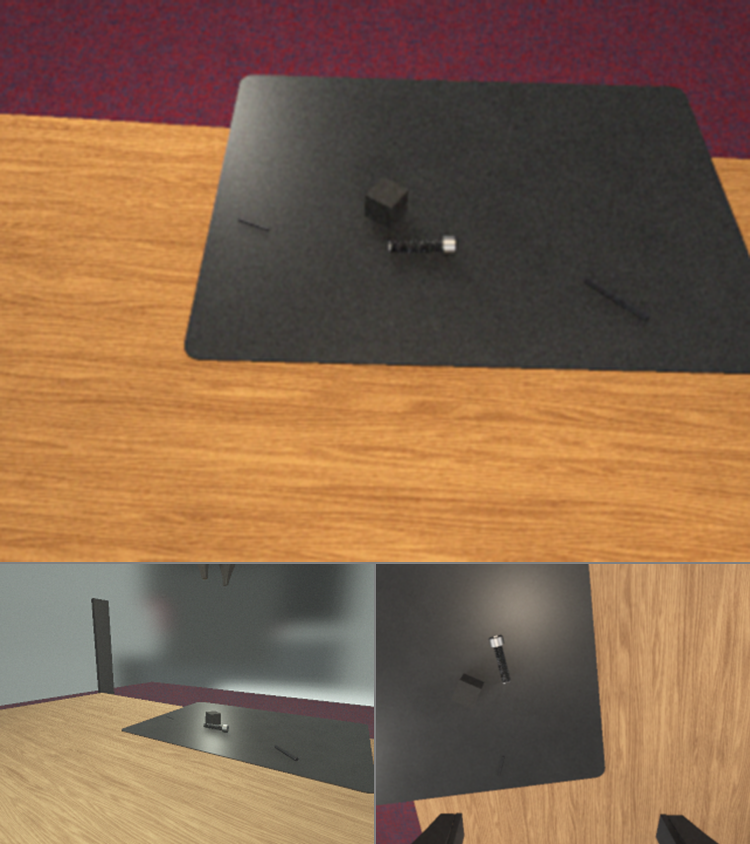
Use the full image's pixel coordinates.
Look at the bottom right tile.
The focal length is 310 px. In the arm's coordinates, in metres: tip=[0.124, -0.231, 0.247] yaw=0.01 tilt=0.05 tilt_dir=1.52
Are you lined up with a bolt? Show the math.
Bolt: pixel (500, 657)
Where the gripper would land: (536, 641)
Gap right in the image ≈ -0.045 m
Gap up in the image ≈ -0.018 m
Image right, in the arm's axes = (cos(yaw), sin(yaw)) = (cos(0.01), sin(0.01)) = (1.000, 0.010)
Image up, in the arm's axes = (-sin(yaw), cos(yaw)) = (-0.010, 1.000)
Move = gap right * image right + gap up * image up = -0.045 * (1.000, 0.010) + (-0.018) * (-0.010, 1.000) = (-0.045, -0.018) m
Target = tip + move = (0.124, -0.231) + (-0.045, -0.018) = (0.079, -0.249) m
Length of the move = sqrt((-0.045)^2 + (-0.018)^2) = 0.048 m
Lined up (within 0.02 m)? 0.048 >= 0.02, so no
